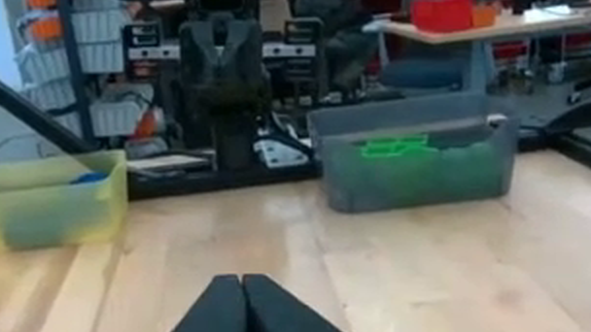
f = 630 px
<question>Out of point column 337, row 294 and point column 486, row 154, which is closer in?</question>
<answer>Point column 337, row 294 is the nearer one.</answer>
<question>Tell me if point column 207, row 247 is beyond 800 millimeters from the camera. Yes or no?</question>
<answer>no</answer>
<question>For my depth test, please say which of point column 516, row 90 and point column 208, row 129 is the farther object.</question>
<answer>Point column 516, row 90 lies farther out.</answer>
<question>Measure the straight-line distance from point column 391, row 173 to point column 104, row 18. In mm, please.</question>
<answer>The distance is about 2431 millimeters.</answer>
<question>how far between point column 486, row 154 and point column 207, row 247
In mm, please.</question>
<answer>About 277 millimeters.</answer>
